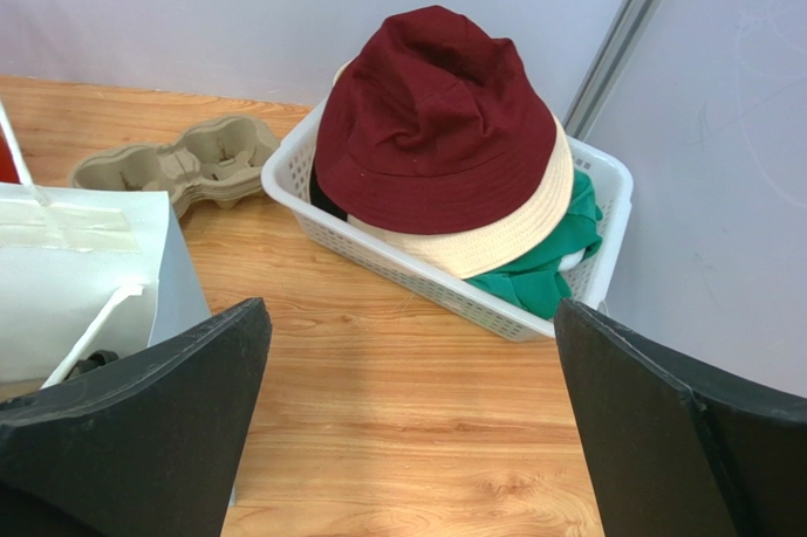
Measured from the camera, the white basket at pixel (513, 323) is 49 centimeters away.
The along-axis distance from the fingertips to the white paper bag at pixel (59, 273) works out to 10 centimeters.
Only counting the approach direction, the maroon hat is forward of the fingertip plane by 27 centimeters.
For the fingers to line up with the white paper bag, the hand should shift 22 centimeters to the left.
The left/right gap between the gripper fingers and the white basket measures 9 centimeters to the right.
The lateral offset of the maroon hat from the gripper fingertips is 2 centimeters to the right.
